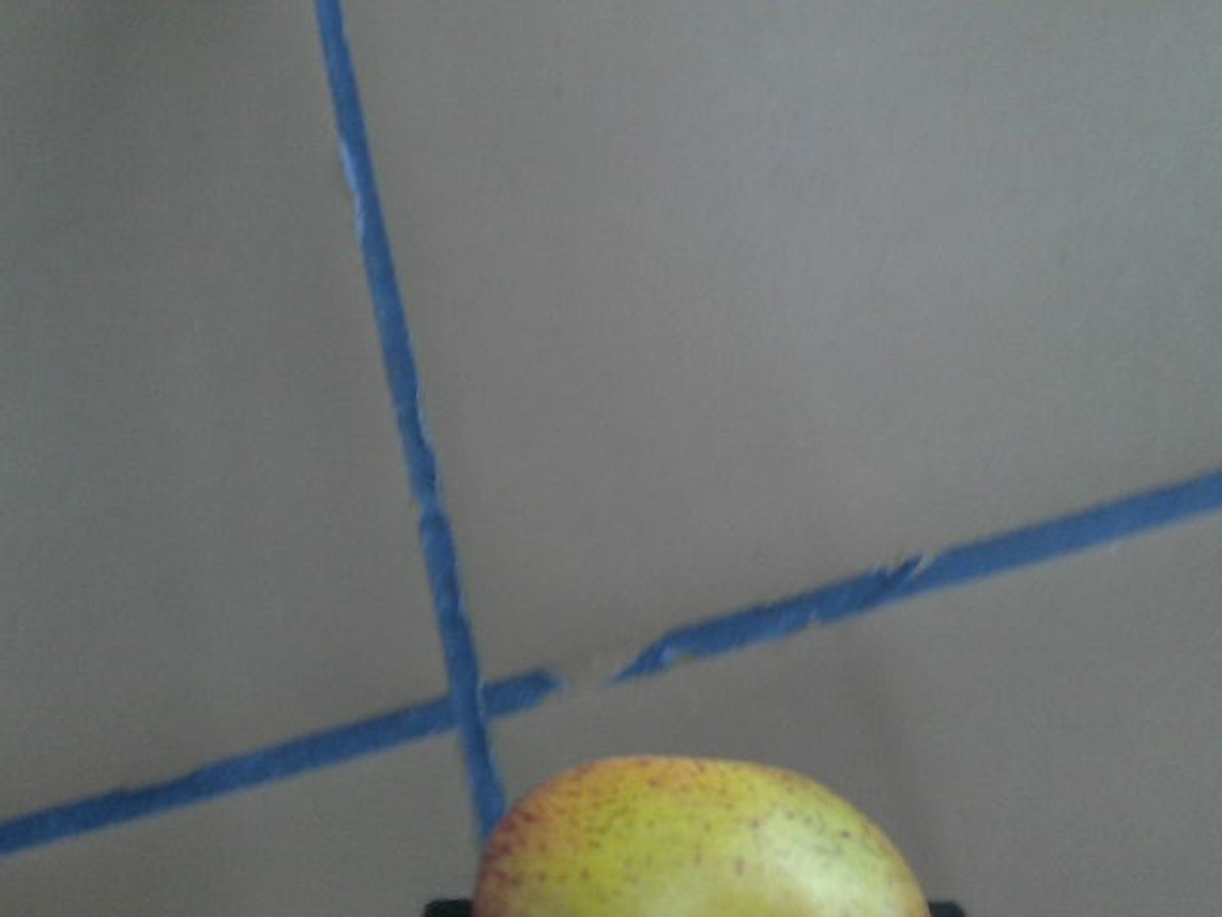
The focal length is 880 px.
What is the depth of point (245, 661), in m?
0.272
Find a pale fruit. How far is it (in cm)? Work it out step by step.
Position in the image: (652, 835)
Edges: (491, 836), (884, 836)
Apparent size = 884 - 491 = 393 px
Real size: about 6.4 cm
Depth = focal length * real size / apparent size = 880 * 6.4 / 393 = 14.3 cm
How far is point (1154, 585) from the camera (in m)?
0.238
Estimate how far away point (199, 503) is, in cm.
29.0
